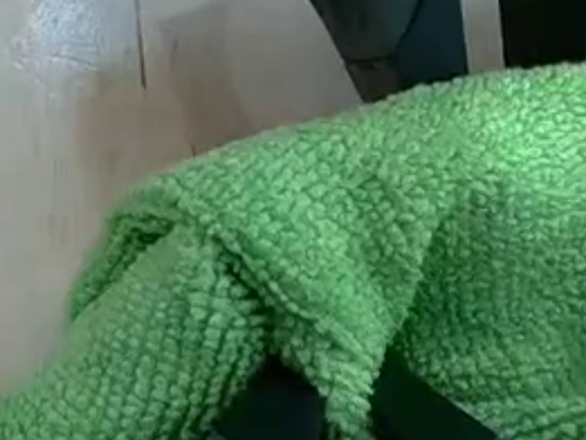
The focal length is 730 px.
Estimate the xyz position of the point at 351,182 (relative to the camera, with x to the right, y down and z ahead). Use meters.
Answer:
(0.008, -0.005, 0.105)

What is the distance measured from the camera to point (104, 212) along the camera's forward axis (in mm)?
145

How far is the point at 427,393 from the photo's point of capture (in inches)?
3.35

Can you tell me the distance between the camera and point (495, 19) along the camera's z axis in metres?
0.153

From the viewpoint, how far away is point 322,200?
0.103m

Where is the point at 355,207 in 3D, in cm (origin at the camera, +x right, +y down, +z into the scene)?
(0.9, -0.2, 10.3)

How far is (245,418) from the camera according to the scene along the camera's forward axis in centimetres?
7.7

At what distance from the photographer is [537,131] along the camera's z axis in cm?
11.1

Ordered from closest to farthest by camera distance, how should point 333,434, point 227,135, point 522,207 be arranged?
point 333,434
point 522,207
point 227,135

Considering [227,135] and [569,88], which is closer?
[569,88]

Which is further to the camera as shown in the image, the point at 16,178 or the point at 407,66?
the point at 16,178

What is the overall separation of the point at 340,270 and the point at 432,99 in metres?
0.033

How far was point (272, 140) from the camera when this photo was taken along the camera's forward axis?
109 millimetres

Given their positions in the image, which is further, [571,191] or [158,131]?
[158,131]

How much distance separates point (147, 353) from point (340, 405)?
26mm

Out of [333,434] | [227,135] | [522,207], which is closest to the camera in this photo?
[333,434]

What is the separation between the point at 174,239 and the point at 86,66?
0.072m

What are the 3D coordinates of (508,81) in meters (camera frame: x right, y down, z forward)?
(0.033, -0.021, 0.114)

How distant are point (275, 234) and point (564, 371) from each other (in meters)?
0.045

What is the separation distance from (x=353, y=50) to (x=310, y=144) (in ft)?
0.072

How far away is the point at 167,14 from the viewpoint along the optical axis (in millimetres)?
160

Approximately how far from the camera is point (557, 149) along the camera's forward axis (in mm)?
110
